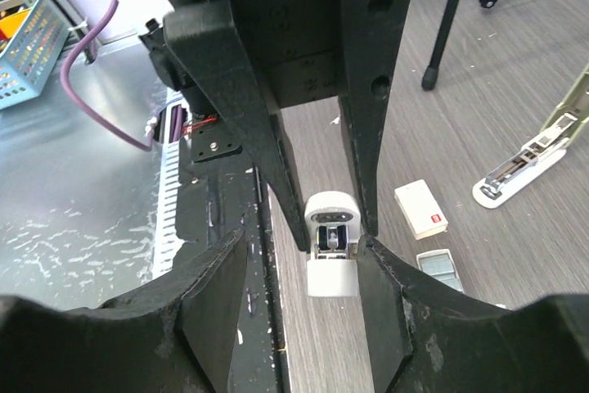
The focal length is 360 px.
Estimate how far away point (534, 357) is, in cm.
3.7
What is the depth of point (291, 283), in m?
0.353
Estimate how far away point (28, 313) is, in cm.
3.6
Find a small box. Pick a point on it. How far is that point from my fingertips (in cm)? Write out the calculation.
Where the fingertips would meet: pixel (300, 237), depth ≈ 14.9 cm
Small box: pixel (424, 217), depth ≈ 34.0 cm
Ahead = object depth - fingertip depth = 34.0 - 14.9 = 19.1 cm
Right of the fingertips ≈ 11.5 cm
Down from the fingertips ≈ 0.2 cm
Distance = sqrt(ahead^2 + right^2 + down^2) = sqrt(19.1^2 + 11.5^2 + 0.2^2) = 22.3 cm
